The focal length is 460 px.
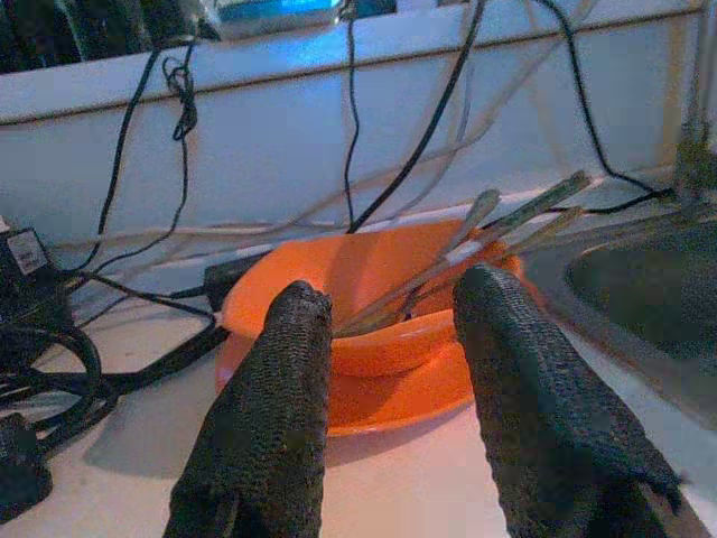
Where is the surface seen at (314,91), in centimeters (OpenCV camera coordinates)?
(-4.6, -17.4, 43.3)

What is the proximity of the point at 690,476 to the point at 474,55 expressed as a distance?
0.395 metres

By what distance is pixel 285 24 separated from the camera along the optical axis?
398mm

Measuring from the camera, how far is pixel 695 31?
0.456 m

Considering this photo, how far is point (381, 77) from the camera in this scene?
437 millimetres

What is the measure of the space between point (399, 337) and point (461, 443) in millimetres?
60

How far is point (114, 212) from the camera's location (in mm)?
445

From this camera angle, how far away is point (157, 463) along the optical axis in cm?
24.3

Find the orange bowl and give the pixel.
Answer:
[370,304]

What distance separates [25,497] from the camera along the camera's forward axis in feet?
0.740

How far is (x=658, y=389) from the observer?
0.238 meters

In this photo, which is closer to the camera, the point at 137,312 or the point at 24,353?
the point at 24,353

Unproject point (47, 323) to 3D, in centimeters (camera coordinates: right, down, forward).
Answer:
(-27.9, 4.5, 39.8)

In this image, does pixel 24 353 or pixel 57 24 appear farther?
pixel 57 24

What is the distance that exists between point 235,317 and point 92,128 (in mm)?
290

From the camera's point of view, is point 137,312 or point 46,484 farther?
point 137,312

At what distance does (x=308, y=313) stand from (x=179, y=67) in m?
0.381

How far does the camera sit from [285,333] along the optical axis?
8.0 cm
